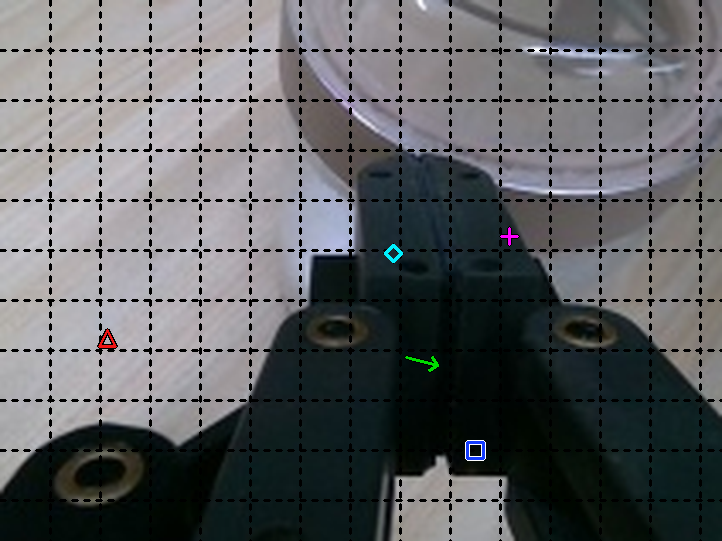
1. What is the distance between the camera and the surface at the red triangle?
about 0.186 metres
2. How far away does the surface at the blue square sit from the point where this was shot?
about 0.087 metres
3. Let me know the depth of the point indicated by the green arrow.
about 0.087 metres
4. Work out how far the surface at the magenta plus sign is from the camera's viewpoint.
about 0.091 metres
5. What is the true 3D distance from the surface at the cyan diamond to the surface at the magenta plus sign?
about 0.015 metres
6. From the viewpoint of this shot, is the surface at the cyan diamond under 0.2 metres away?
yes
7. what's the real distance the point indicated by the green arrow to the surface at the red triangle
about 0.122 metres
